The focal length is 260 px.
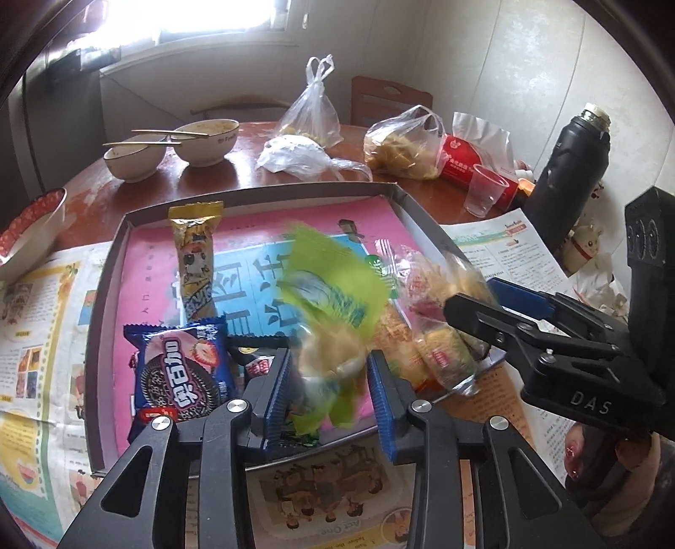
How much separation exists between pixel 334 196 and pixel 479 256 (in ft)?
0.655

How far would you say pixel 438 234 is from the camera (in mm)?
246

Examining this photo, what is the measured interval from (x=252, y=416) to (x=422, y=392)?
10.9 centimetres

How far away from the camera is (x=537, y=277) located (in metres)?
0.293

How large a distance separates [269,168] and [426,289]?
26.7 cm

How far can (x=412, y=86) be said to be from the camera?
3.339ft

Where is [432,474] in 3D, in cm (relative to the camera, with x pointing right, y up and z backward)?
(2.4, -4.5, -4.9)

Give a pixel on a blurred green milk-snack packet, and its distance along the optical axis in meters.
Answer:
[333, 292], 0.126 meters

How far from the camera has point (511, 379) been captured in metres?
0.187

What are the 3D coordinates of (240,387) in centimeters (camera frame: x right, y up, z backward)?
(-4.5, -4.8, -11.7)

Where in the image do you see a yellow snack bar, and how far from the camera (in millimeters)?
(195, 258), 142 millimeters

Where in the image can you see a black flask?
(570, 169)

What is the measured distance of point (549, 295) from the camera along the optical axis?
0.140 meters

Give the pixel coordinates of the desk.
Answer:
(236, 173)

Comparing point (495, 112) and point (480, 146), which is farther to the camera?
point (495, 112)

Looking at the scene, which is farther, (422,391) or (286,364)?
(422,391)

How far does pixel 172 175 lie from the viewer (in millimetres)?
321

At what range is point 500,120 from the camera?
2.229ft

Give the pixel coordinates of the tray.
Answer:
(101, 296)

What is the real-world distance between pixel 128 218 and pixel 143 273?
0.067 metres

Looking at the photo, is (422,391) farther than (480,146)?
No

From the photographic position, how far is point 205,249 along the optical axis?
147mm
